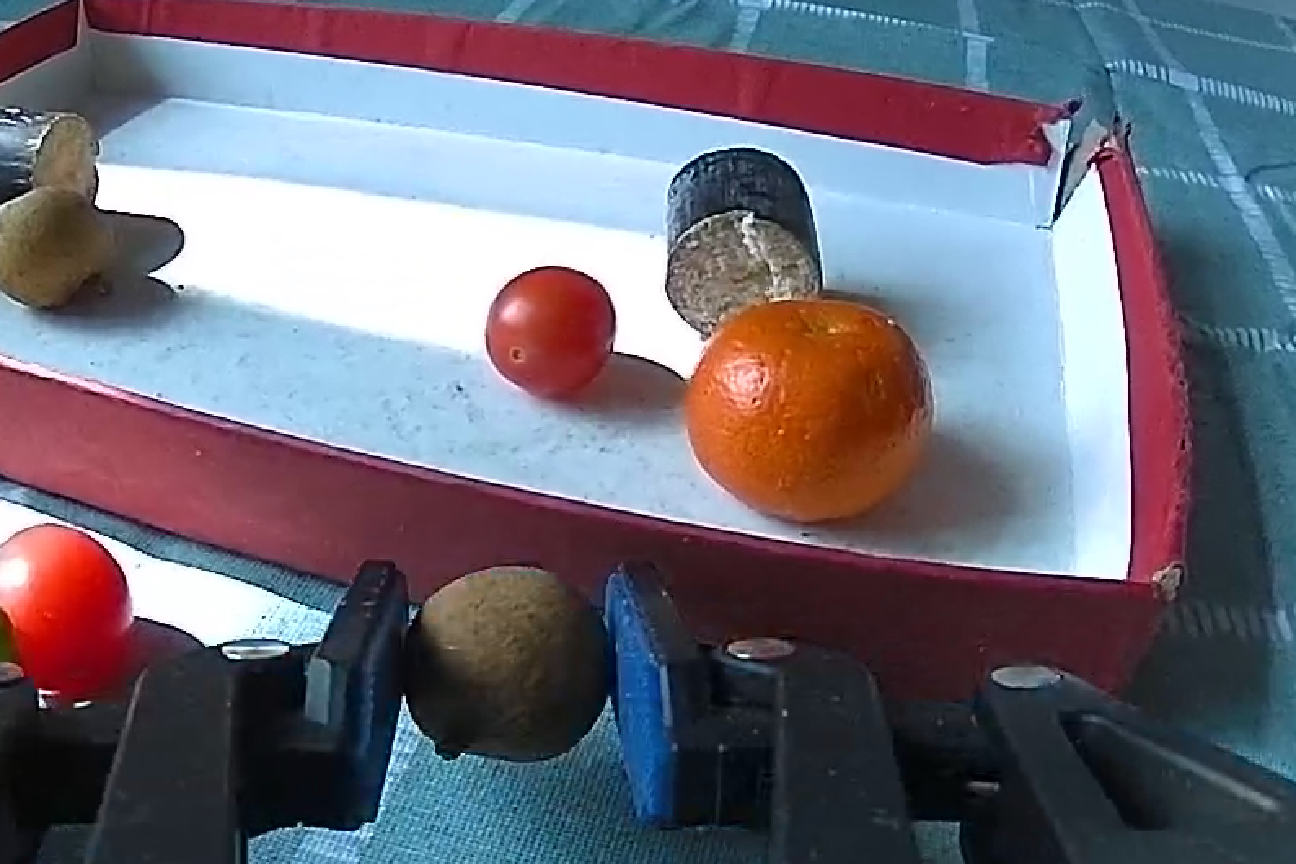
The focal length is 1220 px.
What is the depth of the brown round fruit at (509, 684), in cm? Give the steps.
Physical size ≈ 2.2 cm
Endpoints: (509, 566), (509, 762)
Size in pixels = 762 − 566 = 196 px
Distance from the camera = focal length × physical size / size in pixels = 1220 × 2.2 / 196 = 13.7 cm
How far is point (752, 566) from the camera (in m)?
0.17
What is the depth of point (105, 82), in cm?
39.1
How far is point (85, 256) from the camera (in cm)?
26.8
